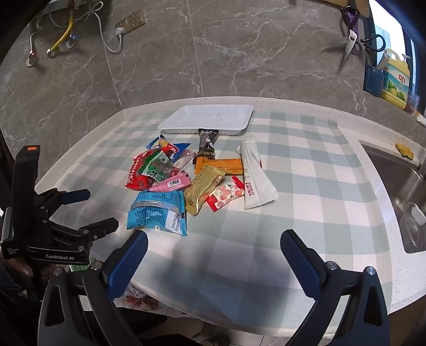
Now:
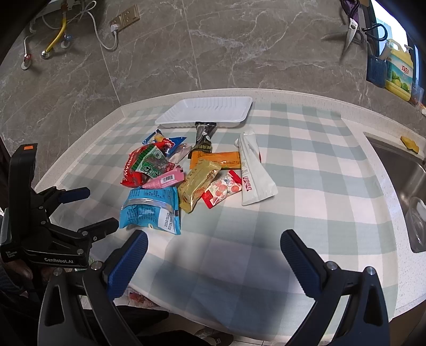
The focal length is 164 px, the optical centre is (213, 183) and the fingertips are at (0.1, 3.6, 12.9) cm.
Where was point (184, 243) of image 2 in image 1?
[191, 243]
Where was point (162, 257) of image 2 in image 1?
[170, 257]
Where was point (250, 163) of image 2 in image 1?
[252, 170]
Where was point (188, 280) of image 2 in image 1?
[195, 279]
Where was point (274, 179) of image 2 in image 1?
[275, 185]
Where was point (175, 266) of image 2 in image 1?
[182, 266]
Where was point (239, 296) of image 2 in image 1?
[244, 292]
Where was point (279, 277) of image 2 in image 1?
[281, 274]
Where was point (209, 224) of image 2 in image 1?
[214, 225]
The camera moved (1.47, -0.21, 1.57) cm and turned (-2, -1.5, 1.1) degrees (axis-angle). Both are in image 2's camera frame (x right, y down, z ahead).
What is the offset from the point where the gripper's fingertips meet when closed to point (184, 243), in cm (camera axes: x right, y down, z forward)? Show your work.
Match in image 1: (191, 243)
Lens distortion: small
With the camera's turn undone = (191, 243) rotated by (2, 1.5, -1.1) degrees = (197, 237)
Shift in x = 197 − 184 = 13 px
Pixels from centre = 197 − 213 = -16 px
Depth = (focal length × move right − pixels from centre × move ahead) / shift = (164 × 1.47 − (-16) × 1.57) / 13 = (241.08 − (-25.12)) / 13 = 266.2 / 13 = 20.5 cm
Right of the camera ≈ -3.8 cm
Down from the camera ≈ 7.9 cm
From the fingertips = (right, down, depth) − fingertips = (-3.8, 7.9, 20.5) − (0.1, 3.6, 12.9) = (-3.9, 4.3, 7.6) cm
Would closing now pinch that exact spot? no
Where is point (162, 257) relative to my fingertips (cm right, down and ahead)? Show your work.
Match in image 1: (170, 257)
Lens distortion: noticeable, but triangulation still works here
With the camera's turn undone = (170, 257) rotated by (2, 1.5, -1.1) degrees = (177, 251)
Shift in x = 177 − 162 = 15 px
Pixels from centre = 177 − 213 = -36 px
Depth = (focal length × move right − pixels from centre × move ahead) / shift = (164 × 1.47 − (-36) × 1.57) / 15 = (241.08 − (-56.52)) / 15 = 297.6 / 15 = 19.8 cm
Right of the camera ≈ -6.9 cm
Down from the camera ≈ 9.9 cm
From the fingertips = (right, down, depth) − fingertips = (-6.9, 9.9, 19.8) − (0.1, 3.6, 12.9) = (-7.0, 6.3, 6.9) cm
Would closing now pinch that exact spot? no
